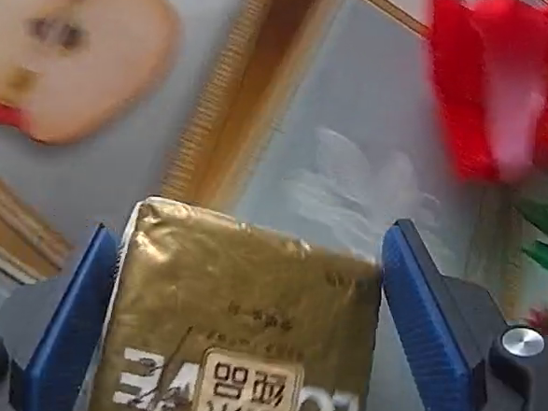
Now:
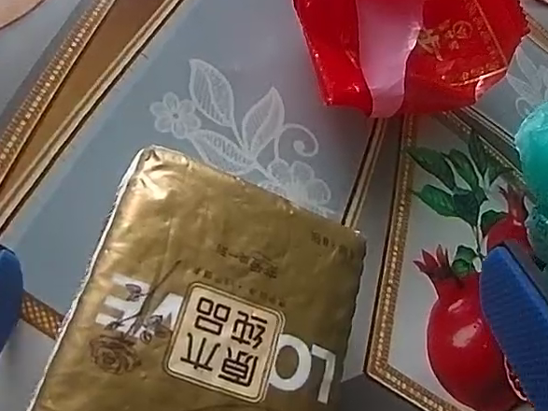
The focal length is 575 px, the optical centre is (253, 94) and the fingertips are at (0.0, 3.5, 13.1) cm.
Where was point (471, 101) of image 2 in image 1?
out of view
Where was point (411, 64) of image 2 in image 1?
[532, 124]
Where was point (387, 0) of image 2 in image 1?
[509, 56]
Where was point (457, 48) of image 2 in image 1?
out of view
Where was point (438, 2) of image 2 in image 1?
out of view
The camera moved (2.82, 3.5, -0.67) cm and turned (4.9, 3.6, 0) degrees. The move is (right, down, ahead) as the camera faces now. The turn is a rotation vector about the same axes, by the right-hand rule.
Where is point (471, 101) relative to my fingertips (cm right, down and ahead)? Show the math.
In image 1: out of view, so can't triangulate
Depth by eye ≈ 19.4 cm
Right of the camera ≈ 7.8 cm
Down from the camera ≈ 0.2 cm
From the fingertips = (right, down, depth) - fingertips = (7.8, 0.2, 19.4) - (0.0, 3.5, 13.1) = (7.8, -3.3, 6.3) cm
Between the fingers? no
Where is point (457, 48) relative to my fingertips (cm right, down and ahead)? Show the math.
In image 1: out of view, so can't triangulate
Depth by eye ≈ 20.6 cm
Right of the camera ≈ 7.7 cm
Down from the camera ≈ -1.7 cm
From the fingertips = (right, down, depth) - fingertips = (7.7, -1.7, 20.6) - (0.0, 3.5, 13.1) = (7.7, -5.2, 7.5) cm
Between the fingers? no
